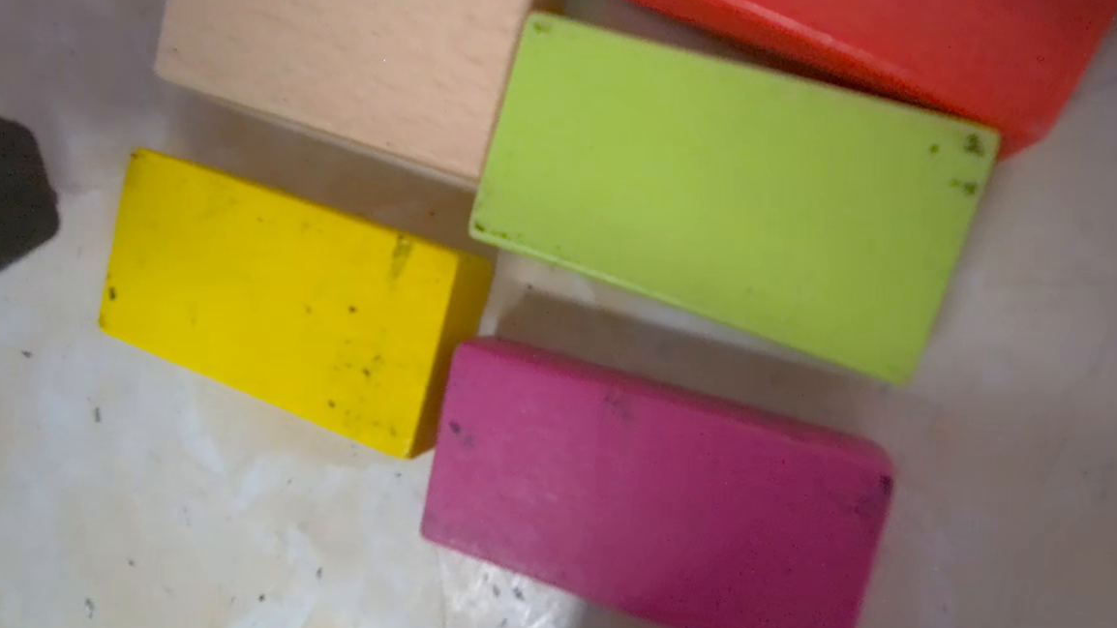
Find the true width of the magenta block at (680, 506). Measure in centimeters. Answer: approximately 3.0 cm
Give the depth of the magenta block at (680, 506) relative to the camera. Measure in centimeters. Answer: approximately 8.9 cm
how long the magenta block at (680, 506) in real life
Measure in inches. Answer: approximately 2.4 in
